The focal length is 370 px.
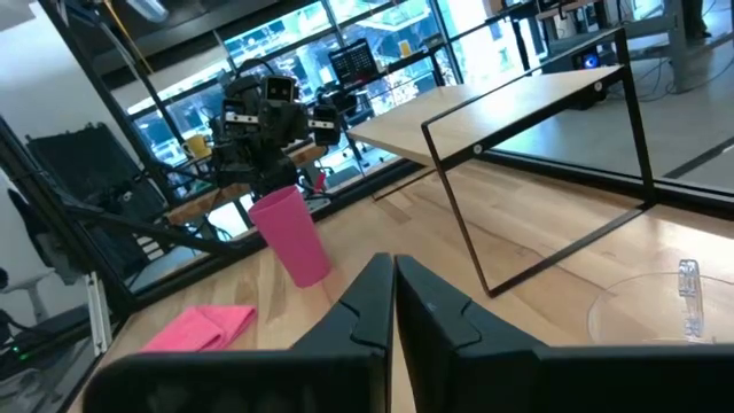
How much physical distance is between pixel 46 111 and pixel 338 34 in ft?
9.500

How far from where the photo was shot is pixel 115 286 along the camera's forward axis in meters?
0.701

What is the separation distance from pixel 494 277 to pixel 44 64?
4.041 meters

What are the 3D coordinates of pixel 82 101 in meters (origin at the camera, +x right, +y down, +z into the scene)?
(-2.432, -0.901, 3.174)

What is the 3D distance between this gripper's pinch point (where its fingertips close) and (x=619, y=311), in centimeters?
26.9

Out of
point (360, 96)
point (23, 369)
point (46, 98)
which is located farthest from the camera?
point (360, 96)

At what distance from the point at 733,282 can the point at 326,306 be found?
381mm

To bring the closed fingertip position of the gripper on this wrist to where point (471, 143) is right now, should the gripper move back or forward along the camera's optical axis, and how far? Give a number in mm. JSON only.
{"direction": "forward", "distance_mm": 207}

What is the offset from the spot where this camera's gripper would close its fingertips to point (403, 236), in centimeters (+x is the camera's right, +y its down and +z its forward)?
(4.6, 2.7, 44.6)

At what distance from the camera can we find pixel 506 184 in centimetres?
56.7

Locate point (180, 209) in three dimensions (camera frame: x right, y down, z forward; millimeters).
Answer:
(-839, 14, 1694)

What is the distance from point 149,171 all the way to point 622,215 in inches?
86.78

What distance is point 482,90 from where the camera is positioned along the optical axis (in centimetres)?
50.3

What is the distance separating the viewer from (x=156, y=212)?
1.838 meters

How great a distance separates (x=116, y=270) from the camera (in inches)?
28.05

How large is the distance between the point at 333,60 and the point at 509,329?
4429mm

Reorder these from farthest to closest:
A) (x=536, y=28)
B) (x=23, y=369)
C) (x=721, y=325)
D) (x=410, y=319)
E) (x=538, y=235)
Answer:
1. (x=536, y=28)
2. (x=23, y=369)
3. (x=538, y=235)
4. (x=721, y=325)
5. (x=410, y=319)

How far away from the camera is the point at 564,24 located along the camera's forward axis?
3435 millimetres

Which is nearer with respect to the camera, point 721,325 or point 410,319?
point 410,319

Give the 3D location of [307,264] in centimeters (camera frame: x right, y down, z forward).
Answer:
(-8.0, 8.1, 52.5)

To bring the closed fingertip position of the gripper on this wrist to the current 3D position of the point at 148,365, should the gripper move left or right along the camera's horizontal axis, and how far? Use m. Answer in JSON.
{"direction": "left", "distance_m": 0.030}

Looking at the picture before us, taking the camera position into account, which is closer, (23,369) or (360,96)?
(23,369)

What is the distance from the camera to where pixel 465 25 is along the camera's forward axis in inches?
165.35

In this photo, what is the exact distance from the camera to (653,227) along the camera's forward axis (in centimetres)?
35.5

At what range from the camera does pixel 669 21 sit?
105.07 inches

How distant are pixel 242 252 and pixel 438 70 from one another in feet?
13.563
